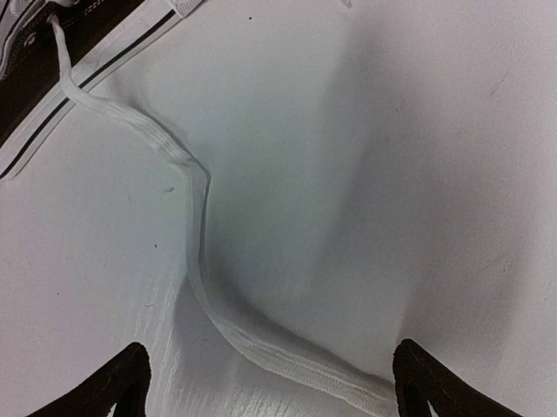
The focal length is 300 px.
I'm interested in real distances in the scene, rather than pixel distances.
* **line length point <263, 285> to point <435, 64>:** 11.5 centimeters
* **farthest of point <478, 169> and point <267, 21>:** point <267, 21>
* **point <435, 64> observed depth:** 10.4 centimeters
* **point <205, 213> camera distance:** 11.7 centimeters
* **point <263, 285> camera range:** 10.9 centimeters
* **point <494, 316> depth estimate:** 8.9 centimeters
